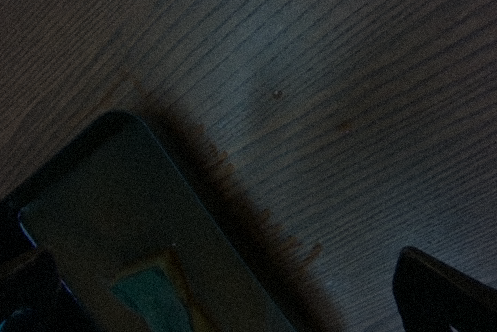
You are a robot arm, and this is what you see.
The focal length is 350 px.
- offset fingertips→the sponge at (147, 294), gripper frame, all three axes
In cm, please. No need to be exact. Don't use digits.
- left by six centimetres, down by fifteen centimetres, forward by twelve centimetres
